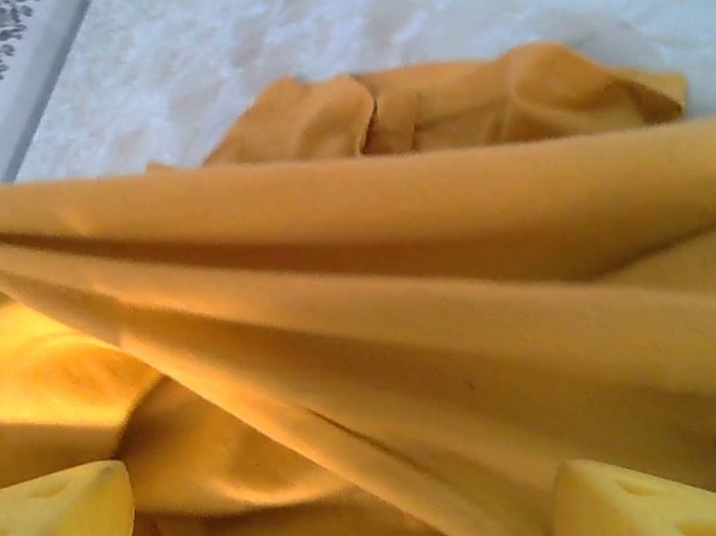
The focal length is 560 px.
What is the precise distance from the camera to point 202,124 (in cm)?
43.6

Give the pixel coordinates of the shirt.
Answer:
(424, 343)

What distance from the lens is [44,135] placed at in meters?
0.617

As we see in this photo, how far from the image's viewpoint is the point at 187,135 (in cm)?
44.3

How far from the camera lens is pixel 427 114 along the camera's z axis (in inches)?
11.13

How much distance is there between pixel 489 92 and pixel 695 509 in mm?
222

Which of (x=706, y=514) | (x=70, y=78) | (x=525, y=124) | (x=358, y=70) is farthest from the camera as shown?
(x=70, y=78)

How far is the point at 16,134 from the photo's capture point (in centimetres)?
68.8

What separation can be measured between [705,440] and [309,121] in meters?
0.238

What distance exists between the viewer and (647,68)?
249 millimetres

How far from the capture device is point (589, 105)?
0.757 ft

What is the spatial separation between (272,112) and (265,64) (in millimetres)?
73

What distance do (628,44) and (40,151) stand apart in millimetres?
592

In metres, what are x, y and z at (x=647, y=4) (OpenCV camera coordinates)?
(0.133, -0.121, 0.260)

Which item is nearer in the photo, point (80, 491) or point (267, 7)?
point (80, 491)

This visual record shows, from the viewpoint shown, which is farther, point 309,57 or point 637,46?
point 309,57

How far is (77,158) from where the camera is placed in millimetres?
545

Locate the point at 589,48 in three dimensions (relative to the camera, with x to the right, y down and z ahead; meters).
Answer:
(0.110, -0.104, 0.269)
